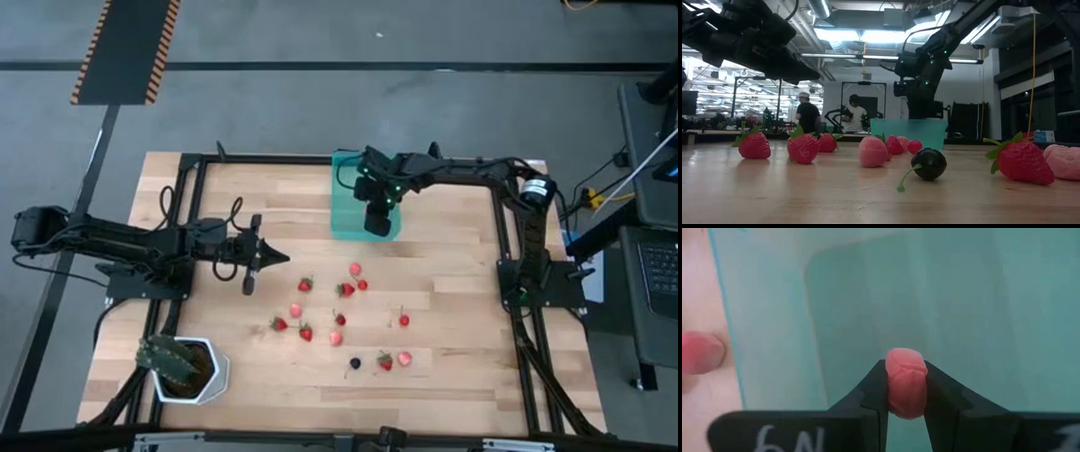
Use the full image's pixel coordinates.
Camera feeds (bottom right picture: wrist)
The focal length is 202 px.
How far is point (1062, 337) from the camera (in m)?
0.14
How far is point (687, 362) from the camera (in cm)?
13.5
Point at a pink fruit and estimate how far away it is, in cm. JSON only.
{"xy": [906, 382], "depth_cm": 8.6}
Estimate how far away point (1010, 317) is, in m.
0.14
